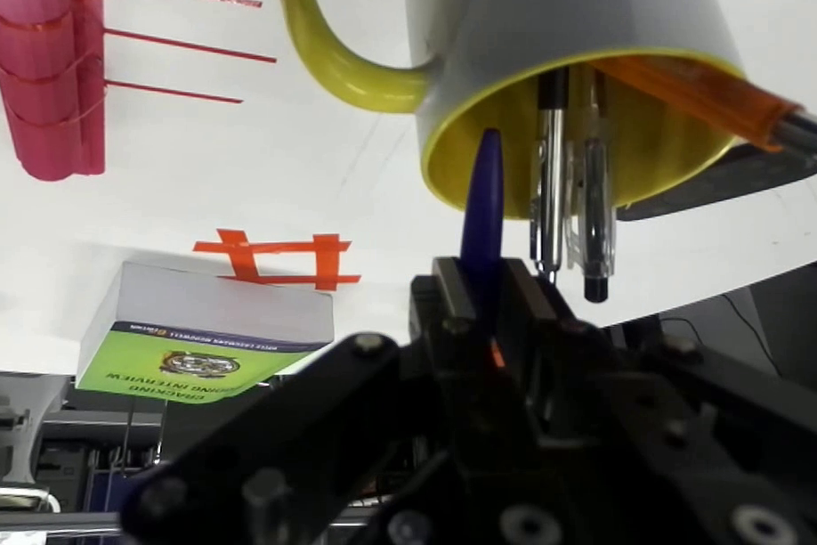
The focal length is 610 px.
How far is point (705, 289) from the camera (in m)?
0.545
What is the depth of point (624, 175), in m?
0.187
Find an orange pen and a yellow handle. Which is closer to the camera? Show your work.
Orange pen: at (699, 89), depth ≈ 12.8 cm
Yellow handle: at (383, 89), depth ≈ 15.3 cm
Compare the depths: 12.8 < 15.3
Answer: orange pen
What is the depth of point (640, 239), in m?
0.443
